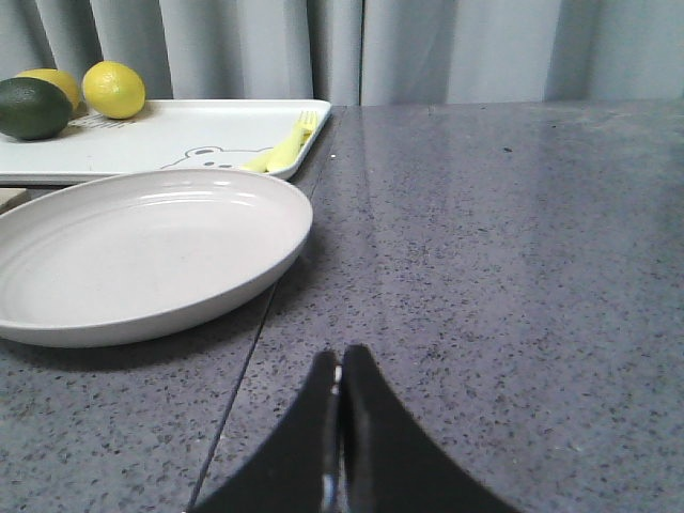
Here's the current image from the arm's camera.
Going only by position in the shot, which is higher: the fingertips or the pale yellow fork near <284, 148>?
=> the pale yellow fork near <284, 148>
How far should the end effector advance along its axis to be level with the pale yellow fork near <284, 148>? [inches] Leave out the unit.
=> 15.0
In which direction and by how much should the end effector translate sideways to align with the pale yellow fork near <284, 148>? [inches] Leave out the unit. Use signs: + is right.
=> -2.2
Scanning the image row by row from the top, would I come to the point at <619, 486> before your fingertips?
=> no
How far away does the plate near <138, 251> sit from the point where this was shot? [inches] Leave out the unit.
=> 13.1
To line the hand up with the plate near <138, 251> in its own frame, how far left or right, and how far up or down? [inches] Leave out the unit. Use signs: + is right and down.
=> (-5.1, 2.0)
